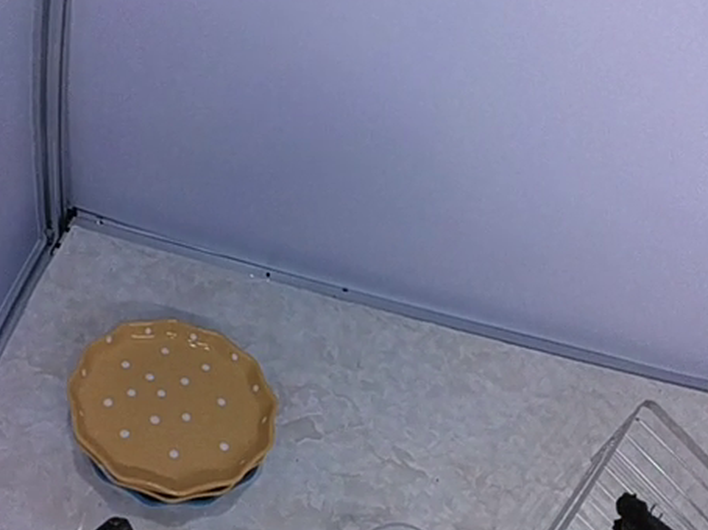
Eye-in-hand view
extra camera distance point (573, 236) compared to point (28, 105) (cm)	15.6
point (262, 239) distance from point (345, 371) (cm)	19.3
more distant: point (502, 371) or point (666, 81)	point (502, 371)
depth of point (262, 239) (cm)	67.7
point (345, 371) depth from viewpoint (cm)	62.5
